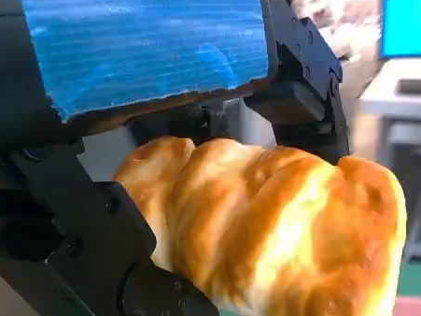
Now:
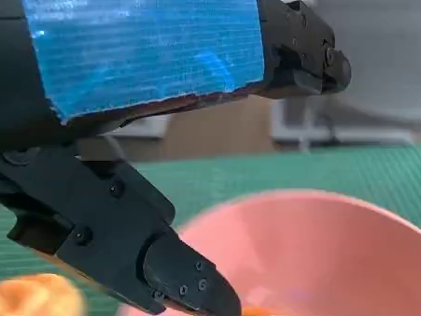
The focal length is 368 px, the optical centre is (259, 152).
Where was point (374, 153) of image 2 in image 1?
out of view
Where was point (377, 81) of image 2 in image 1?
out of view
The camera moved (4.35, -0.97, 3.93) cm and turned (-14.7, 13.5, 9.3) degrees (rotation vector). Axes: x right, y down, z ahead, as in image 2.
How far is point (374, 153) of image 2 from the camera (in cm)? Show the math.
Match in image 1: out of view, so can't triangulate
Estimated depth ≈ 46.3 cm
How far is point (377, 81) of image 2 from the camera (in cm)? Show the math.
Match in image 1: out of view, so can't triangulate
Estimated depth ≈ 95.7 cm
